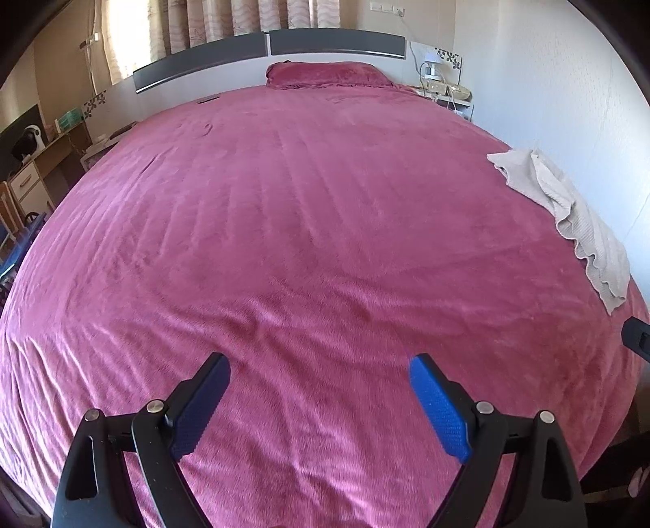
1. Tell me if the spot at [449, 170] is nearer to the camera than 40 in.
yes
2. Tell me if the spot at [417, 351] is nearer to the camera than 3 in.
no
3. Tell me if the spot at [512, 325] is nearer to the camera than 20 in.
yes
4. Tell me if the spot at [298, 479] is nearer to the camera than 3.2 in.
no
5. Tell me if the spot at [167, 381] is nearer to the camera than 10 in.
yes
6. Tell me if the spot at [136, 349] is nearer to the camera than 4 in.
no
